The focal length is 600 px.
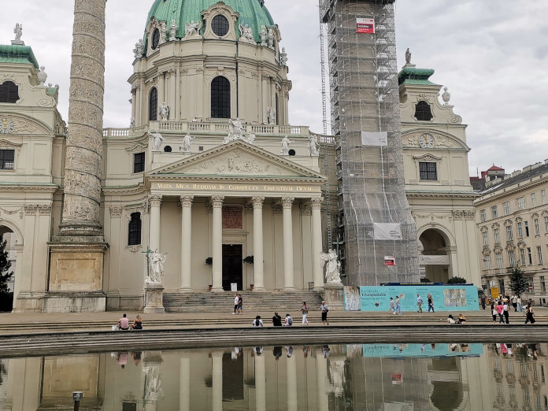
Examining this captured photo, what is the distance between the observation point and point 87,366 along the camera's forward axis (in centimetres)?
1665

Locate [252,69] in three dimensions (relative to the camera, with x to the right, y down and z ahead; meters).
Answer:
(-1.86, -11.61, 50.63)

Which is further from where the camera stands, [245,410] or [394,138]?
[394,138]

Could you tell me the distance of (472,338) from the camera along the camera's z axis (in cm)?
2447

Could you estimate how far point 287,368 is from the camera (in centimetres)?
1613

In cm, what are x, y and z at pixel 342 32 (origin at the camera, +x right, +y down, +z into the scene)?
(537, -1352, 4658)

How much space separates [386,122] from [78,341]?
31.3 meters

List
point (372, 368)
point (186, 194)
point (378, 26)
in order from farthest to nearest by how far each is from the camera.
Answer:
1. point (378, 26)
2. point (186, 194)
3. point (372, 368)

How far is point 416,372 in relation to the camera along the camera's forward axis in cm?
1558

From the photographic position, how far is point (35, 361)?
18.2 m

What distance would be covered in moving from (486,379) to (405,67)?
41.5 meters

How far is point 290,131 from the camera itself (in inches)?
1832

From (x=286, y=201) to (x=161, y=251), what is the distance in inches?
383

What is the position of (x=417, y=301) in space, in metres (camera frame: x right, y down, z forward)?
(8.44, 5.61, 36.16)

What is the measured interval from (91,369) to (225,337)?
27.3ft

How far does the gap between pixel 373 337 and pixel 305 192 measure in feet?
61.0

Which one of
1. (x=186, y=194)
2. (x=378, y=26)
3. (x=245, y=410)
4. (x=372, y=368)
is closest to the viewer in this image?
(x=245, y=410)

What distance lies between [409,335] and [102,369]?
1343cm

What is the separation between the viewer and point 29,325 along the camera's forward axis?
1093 inches

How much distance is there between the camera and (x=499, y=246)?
214 feet

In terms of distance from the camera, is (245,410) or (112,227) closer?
(245,410)

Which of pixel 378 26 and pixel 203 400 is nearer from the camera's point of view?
pixel 203 400

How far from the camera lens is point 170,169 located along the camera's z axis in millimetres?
39861
